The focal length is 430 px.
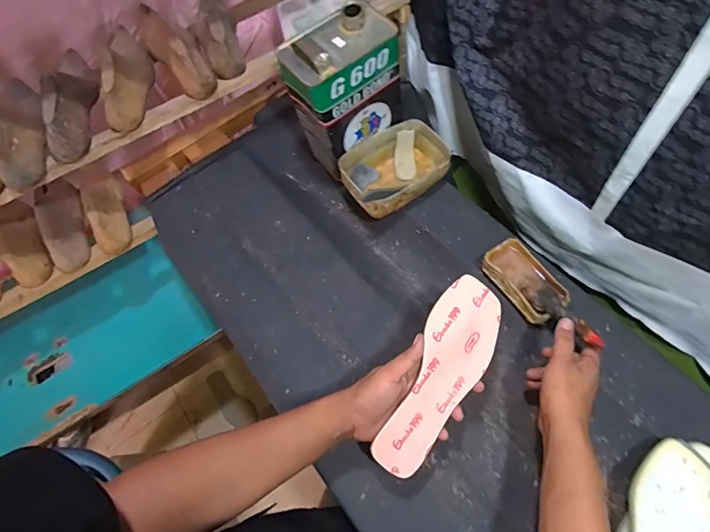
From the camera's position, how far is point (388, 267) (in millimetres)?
744

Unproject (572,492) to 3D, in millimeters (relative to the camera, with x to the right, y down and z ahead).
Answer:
(206, 213, 408)

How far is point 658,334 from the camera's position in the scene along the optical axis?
0.89 metres

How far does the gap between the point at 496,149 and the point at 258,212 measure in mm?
485

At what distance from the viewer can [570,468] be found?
421 millimetres

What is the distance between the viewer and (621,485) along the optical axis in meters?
0.56

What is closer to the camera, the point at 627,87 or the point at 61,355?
the point at 627,87

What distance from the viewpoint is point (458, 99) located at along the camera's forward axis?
3.218 ft

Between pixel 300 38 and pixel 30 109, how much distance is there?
509 mm

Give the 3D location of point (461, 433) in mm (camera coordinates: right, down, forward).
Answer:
(145, 226, 587)

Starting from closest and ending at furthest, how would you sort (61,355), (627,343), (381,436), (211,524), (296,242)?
(211,524), (381,436), (627,343), (296,242), (61,355)

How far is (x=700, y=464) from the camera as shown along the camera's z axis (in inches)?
20.40

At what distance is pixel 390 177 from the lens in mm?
792

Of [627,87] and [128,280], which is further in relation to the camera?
[128,280]

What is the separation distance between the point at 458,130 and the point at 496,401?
2.216 ft

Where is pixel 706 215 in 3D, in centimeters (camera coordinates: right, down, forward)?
(52.8, -7.6, 61.7)

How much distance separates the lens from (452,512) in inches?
21.85

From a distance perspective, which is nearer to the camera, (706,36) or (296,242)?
(706,36)

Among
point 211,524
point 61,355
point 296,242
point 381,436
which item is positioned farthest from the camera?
point 61,355

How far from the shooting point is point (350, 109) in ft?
2.21

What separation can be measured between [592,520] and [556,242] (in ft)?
2.10

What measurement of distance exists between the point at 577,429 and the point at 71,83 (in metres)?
0.85

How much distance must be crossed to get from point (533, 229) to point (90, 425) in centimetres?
132.5
